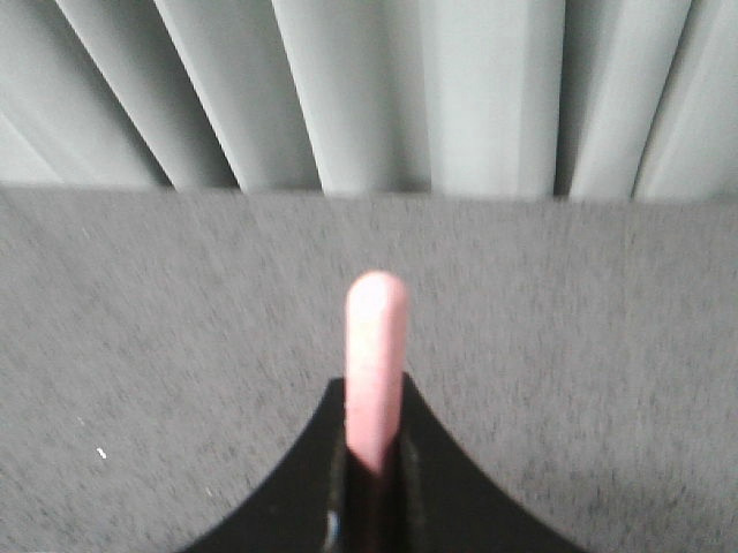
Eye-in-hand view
Query: Compute the norm of the vector from point (646, 183) to the pink chopstick at (377, 347).
Result: about 387 millimeters
Query: Taking depth into account, what's the distance between point (135, 210) and point (345, 254)?
Result: about 209 millimeters
Query: What is the depth value of the pink chopstick at (377, 347)?
Result: about 79 millimeters
Query: Check: point (345, 254) nearer than 200 millimeters to camera?
Result: no
Query: I want to know how far point (135, 210) is from the camera.
Result: about 509 millimeters
Query: What's the distance from my viewpoint to point (340, 398)?
Result: about 101 millimeters
Query: Which has the larger distance to the camera, point (159, 65) or point (55, 409)?
Result: point (159, 65)
